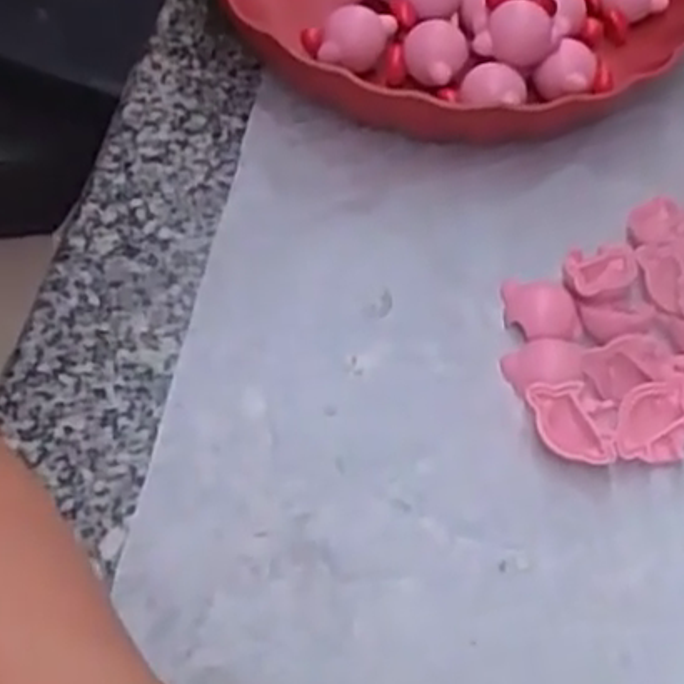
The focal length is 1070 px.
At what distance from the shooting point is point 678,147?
47.6cm

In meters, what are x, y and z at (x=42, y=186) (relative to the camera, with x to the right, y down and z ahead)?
(-0.364, -0.191, 1.323)

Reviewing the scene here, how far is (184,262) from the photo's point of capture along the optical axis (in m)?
0.430

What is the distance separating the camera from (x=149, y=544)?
1.192 feet

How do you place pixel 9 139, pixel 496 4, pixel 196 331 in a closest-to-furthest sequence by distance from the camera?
1. pixel 196 331
2. pixel 496 4
3. pixel 9 139

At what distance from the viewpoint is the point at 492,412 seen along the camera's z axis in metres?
0.403

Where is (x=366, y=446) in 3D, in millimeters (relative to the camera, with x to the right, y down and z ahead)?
(9, 37, 387)

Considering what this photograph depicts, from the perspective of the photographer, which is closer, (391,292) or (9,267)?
(391,292)

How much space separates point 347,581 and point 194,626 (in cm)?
5.1

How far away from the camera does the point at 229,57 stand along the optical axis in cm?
49.5

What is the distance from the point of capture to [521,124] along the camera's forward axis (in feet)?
1.455

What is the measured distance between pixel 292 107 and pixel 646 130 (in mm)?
162

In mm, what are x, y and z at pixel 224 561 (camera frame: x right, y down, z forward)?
(-38, 72, 360)

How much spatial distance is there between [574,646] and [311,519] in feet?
0.318

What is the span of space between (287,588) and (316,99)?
0.701 ft

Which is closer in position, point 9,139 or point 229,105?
point 229,105

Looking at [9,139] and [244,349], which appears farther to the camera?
[9,139]

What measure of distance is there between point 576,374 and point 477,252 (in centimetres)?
6.9

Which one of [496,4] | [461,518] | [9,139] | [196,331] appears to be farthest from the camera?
[9,139]

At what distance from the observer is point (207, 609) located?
353 mm

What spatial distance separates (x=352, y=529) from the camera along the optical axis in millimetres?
369

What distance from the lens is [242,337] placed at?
1.347 ft

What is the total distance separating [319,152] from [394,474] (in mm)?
160
